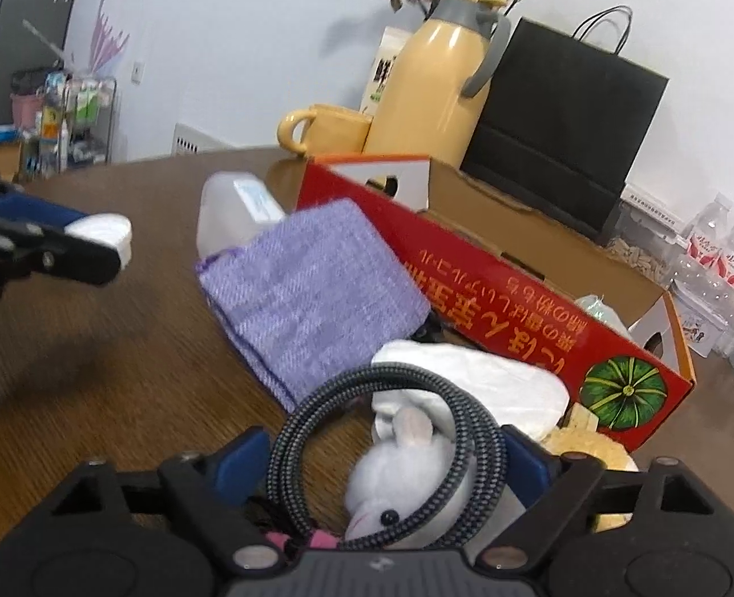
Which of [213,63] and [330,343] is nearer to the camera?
[330,343]

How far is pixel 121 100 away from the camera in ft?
4.618

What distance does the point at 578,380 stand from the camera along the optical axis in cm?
25.7

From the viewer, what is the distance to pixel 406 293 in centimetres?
27.6

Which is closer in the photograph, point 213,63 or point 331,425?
point 331,425

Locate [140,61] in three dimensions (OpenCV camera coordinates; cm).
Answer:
(-87.4, -92.9, 128.5)

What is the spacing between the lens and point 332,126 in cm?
57.0

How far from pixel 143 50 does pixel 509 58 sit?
1.404m

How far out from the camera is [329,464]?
182mm

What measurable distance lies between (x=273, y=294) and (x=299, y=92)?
0.892 metres

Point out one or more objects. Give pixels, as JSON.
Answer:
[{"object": "braided cable coil", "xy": [383, 435]}]

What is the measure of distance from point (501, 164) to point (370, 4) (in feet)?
1.662

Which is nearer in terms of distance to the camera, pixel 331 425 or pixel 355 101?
pixel 331 425

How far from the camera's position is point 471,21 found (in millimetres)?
466

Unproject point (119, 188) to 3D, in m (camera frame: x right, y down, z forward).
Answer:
(-0.248, -0.114, 0.366)

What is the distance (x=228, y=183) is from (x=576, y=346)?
24.7 cm

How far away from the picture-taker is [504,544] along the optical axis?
56mm

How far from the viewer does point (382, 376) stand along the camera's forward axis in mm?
155
